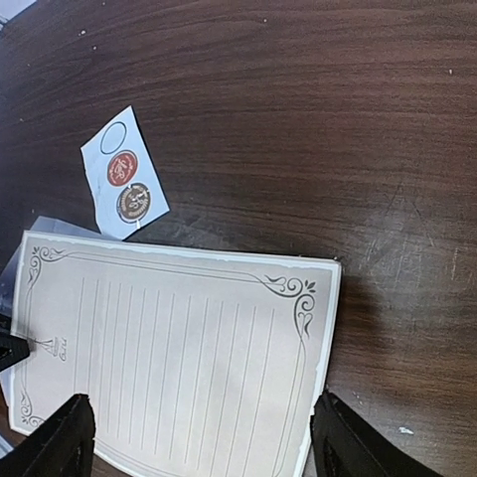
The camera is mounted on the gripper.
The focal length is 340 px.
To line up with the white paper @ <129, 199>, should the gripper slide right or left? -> Left
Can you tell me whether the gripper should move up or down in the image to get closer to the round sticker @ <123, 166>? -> Up
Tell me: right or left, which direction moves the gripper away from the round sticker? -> Right
